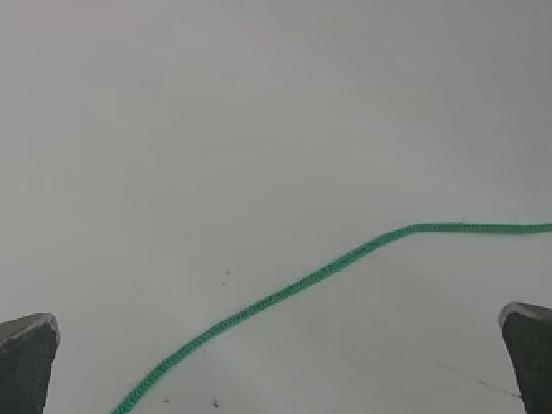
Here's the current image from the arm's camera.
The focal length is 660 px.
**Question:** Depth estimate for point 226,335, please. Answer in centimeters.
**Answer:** I'd say 16 centimeters.

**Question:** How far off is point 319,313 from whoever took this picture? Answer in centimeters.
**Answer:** Approximately 17 centimeters.

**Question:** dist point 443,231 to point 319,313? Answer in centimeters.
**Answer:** Looks like 6 centimeters.

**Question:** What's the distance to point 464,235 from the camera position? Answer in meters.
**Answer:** The camera is 0.21 meters from point 464,235.

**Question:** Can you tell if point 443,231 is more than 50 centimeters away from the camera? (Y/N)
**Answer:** N

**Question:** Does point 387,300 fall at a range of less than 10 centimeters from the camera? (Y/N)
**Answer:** N

